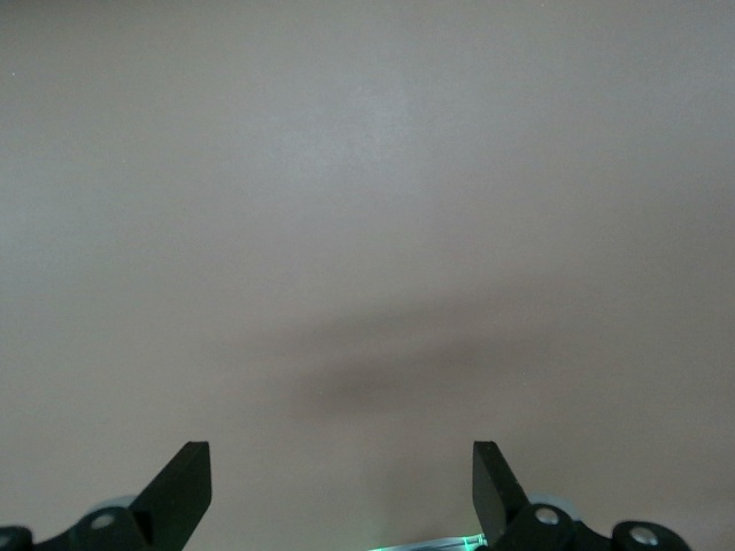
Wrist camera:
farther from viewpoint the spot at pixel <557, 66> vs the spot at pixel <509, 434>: The spot at pixel <509, 434>
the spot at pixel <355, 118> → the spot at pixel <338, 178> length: 78 mm
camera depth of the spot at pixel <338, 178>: 581 mm
